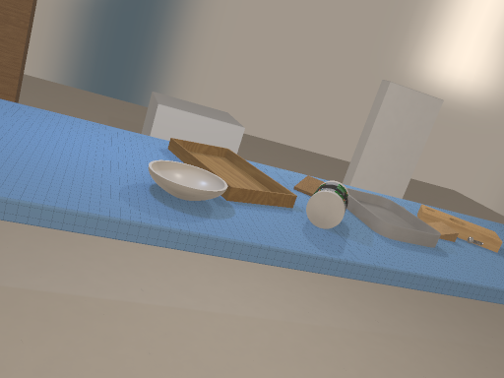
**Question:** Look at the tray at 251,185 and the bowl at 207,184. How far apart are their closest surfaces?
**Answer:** roughly 0.7 inches

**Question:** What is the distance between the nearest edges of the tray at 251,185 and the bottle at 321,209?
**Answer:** roughly 1.1 inches

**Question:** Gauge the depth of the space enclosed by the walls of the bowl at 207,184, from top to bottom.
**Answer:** roughly 1.2 inches

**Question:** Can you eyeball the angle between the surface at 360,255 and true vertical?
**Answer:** roughly 90°

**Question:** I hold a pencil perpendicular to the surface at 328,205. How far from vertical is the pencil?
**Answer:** roughly 90°

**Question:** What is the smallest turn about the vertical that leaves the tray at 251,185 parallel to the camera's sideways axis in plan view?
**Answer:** roughly 58°

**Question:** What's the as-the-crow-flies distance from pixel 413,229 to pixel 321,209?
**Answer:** roughly 8.7 inches

